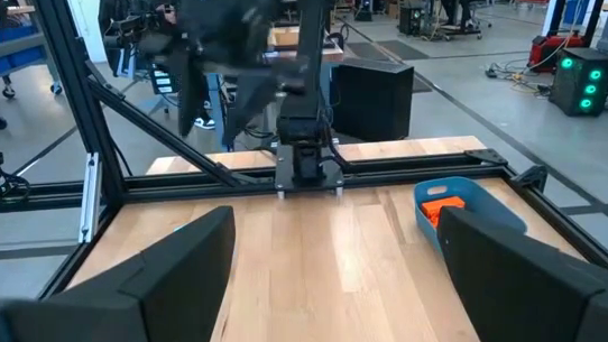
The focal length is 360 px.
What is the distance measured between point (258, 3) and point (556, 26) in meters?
5.189

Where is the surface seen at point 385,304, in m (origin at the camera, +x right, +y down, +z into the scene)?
(0.100, 0.163, 0.444)

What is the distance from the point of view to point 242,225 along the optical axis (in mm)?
601

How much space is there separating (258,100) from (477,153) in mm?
532

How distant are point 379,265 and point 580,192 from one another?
2.221 m

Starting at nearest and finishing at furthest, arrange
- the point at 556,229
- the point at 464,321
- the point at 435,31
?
the point at 464,321 → the point at 556,229 → the point at 435,31

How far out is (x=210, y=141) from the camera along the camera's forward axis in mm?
2761

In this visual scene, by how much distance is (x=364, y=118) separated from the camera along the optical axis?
2.665 metres

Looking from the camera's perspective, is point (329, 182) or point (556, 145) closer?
point (329, 182)

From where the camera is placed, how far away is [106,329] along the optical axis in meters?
0.050

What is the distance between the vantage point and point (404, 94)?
100.72 inches

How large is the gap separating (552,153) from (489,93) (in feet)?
4.619

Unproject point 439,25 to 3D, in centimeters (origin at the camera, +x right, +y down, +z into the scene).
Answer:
(223.9, -242.0, 590.5)

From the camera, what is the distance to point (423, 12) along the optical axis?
5772 mm

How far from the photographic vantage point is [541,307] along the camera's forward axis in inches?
2.65

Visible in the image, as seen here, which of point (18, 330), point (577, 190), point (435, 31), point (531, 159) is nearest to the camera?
point (18, 330)

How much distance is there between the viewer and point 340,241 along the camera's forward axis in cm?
55.1

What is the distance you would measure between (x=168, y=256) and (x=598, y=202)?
2.580 metres

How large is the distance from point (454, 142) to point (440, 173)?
166 millimetres

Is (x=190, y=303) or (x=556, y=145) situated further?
(x=556, y=145)

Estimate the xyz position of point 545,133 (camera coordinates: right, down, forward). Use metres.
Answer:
(1.927, -0.296, 2.843)

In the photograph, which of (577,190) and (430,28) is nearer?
(577,190)

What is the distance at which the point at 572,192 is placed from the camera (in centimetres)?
211.7
